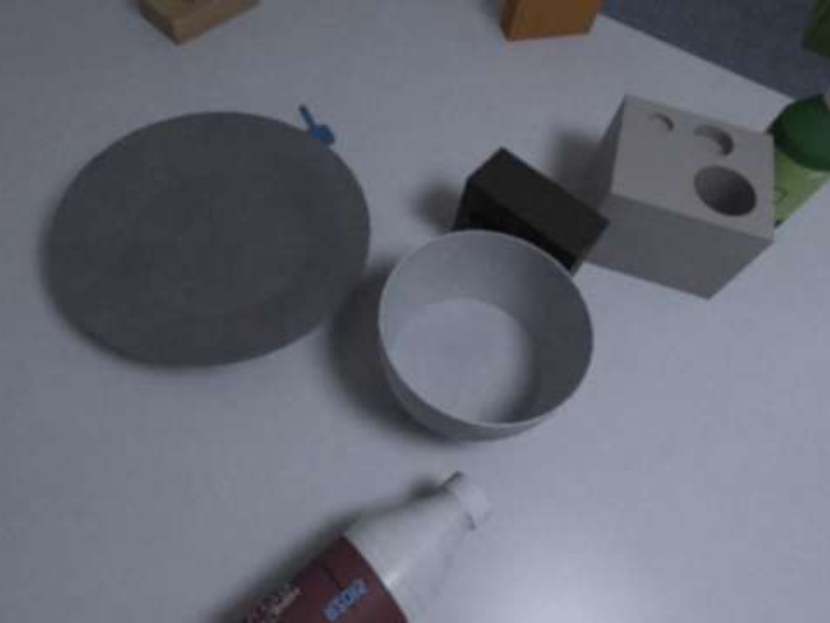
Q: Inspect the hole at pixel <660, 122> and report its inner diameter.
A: 2 centimetres.
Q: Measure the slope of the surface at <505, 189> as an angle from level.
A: 0 deg.
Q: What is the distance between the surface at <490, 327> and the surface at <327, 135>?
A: 21 centimetres.
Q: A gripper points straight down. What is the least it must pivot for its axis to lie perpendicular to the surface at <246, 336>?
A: 24 deg.
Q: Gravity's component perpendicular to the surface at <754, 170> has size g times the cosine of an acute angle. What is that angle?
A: 1 deg.
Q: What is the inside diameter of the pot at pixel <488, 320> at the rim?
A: 12 centimetres.
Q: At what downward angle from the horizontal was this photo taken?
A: 61 deg.
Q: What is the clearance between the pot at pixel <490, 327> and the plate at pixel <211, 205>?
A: 3 centimetres.
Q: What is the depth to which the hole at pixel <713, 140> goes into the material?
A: 1 centimetre.
